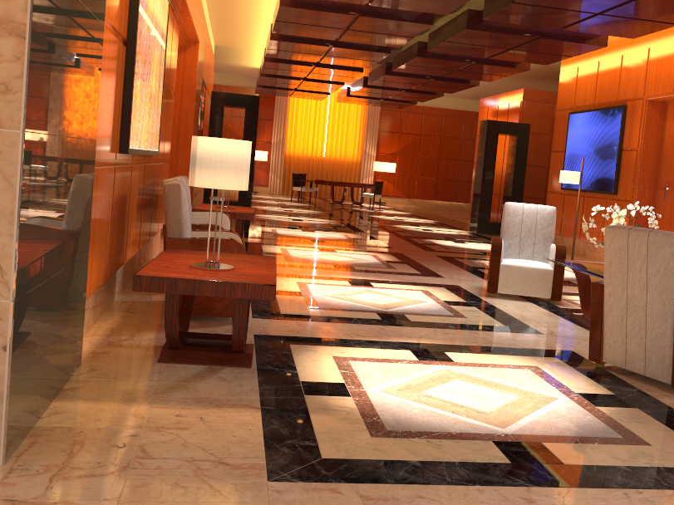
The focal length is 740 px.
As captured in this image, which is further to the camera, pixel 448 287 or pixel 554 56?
pixel 554 56

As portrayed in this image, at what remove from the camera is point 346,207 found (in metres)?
22.2

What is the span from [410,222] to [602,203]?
20.5ft

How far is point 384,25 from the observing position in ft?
34.5

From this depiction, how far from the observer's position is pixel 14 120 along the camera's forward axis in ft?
8.38

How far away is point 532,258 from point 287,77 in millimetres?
12147

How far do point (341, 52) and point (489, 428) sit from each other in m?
10.9

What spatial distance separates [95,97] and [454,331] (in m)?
3.18

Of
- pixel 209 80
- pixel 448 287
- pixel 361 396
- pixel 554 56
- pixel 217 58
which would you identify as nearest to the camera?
pixel 361 396

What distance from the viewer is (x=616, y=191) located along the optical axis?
11.8 m

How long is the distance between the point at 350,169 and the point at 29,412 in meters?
24.5

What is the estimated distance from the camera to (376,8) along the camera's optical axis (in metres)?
9.90

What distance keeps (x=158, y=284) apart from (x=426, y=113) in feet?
80.4

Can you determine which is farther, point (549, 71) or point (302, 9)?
point (549, 71)

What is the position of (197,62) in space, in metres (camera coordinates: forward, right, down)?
(10.18, -1.94, -2.65)

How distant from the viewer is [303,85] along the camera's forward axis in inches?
768

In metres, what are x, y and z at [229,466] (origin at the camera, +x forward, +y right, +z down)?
(2.85, -0.41, 0.81)

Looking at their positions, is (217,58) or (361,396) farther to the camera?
(217,58)

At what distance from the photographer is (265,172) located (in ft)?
87.9

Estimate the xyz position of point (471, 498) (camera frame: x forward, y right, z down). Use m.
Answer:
(2.75, 0.50, 0.90)

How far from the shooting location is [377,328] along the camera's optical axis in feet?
18.1

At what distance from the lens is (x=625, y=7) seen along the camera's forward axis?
8199 millimetres

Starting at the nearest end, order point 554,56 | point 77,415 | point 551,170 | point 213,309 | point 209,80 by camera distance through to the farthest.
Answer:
point 77,415 → point 213,309 → point 554,56 → point 551,170 → point 209,80
